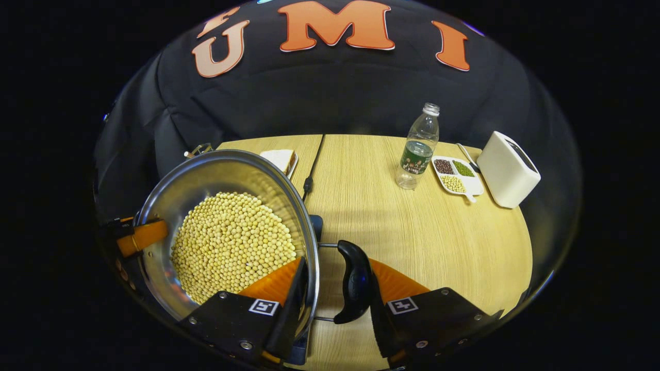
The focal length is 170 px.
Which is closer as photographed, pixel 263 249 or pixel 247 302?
pixel 247 302

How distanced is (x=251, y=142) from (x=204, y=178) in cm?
25.9

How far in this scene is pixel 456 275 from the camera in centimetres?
15.1

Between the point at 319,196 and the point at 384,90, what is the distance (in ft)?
1.284

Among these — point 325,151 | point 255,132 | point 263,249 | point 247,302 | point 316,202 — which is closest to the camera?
point 247,302

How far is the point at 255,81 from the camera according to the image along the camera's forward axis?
13.42 inches

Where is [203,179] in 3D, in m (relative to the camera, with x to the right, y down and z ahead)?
(-0.164, -0.015, 0.165)

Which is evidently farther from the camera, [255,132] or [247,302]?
[255,132]

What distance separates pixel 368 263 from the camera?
11.3 centimetres

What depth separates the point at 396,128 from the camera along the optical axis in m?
0.458

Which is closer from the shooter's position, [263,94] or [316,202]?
[316,202]

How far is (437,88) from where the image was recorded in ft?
1.082

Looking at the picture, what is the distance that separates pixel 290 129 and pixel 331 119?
0.133m

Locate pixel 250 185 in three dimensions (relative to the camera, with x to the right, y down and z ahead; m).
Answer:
(-0.098, -0.006, 0.183)

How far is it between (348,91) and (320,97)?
0.080 meters

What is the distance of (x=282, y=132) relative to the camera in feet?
1.571

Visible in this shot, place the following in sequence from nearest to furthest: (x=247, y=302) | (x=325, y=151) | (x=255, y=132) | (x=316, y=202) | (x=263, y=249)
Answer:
(x=247, y=302) → (x=263, y=249) → (x=316, y=202) → (x=325, y=151) → (x=255, y=132)

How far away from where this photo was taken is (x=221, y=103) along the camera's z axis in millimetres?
380

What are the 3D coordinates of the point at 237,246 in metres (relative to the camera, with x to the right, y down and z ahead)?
(-0.104, 0.072, 0.151)

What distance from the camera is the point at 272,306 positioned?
0.059 meters

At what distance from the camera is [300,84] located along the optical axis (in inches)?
14.40

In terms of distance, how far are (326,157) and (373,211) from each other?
0.526ft

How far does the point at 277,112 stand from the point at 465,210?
55.1cm
